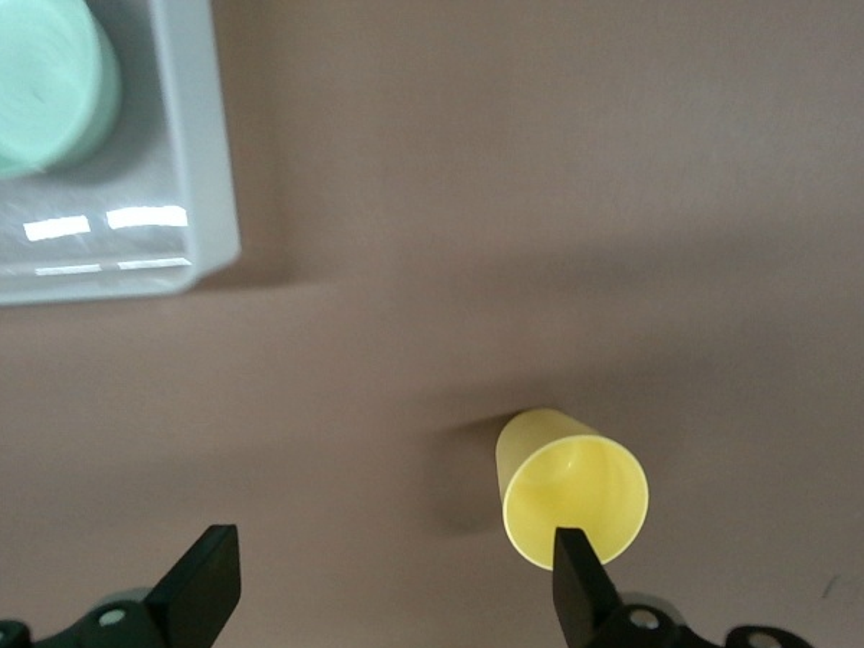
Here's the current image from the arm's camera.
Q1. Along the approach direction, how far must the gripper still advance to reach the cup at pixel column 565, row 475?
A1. Approx. 19.2 centimeters.

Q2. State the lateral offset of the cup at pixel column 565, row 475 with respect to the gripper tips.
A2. Right 9.6 centimeters.

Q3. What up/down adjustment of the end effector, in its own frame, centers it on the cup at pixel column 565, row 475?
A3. Down 3.4 centimeters.

